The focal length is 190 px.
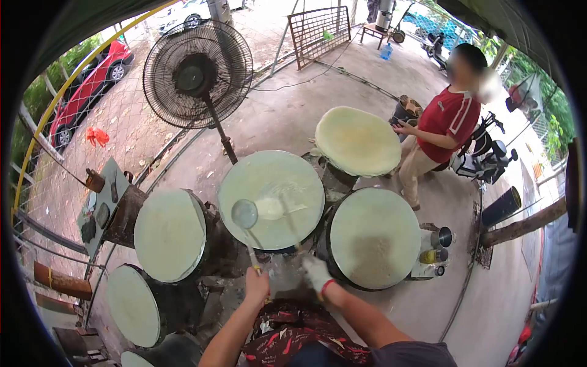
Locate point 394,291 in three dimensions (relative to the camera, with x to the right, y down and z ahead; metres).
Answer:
(0.888, 0.940, 1.311)

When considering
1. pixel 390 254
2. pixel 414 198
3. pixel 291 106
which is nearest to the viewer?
pixel 390 254

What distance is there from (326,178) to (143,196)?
1.037 metres

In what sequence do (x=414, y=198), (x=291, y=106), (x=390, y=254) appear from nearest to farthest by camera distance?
(x=390, y=254), (x=414, y=198), (x=291, y=106)

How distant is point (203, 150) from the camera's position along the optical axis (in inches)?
68.95

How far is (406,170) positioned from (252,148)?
1381mm

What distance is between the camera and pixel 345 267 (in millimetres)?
590

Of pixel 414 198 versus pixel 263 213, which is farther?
pixel 414 198

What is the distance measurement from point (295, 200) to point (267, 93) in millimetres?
1848

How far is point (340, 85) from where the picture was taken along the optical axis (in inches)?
89.41

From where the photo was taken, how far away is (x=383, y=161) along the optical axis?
708mm

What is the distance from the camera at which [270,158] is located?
75.5cm

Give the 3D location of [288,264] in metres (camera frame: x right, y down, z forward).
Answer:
(-0.045, 0.570, 1.299)

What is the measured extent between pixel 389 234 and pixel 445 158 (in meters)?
0.788

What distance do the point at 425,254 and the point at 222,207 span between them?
1.084m

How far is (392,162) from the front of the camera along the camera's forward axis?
707 millimetres

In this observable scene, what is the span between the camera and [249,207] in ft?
2.077

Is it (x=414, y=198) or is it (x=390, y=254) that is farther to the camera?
(x=414, y=198)

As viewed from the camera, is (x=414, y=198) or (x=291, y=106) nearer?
(x=414, y=198)

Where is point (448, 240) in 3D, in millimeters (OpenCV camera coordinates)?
(1007, 352, 888)

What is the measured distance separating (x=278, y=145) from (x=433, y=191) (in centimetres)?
178.4

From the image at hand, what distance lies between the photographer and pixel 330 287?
18.66 inches

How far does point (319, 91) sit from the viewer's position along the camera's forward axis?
2.154 m
